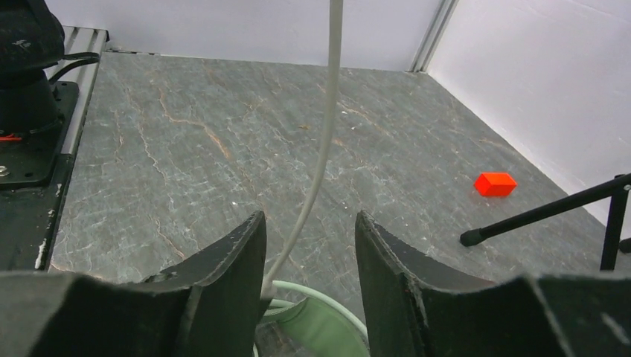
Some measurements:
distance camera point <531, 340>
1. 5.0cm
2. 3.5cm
2
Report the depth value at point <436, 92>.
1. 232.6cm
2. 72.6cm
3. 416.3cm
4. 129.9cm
2
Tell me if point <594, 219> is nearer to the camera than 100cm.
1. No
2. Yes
2
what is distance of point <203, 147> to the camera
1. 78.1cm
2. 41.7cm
2
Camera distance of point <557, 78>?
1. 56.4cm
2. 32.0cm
1
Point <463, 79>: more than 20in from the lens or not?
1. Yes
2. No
1
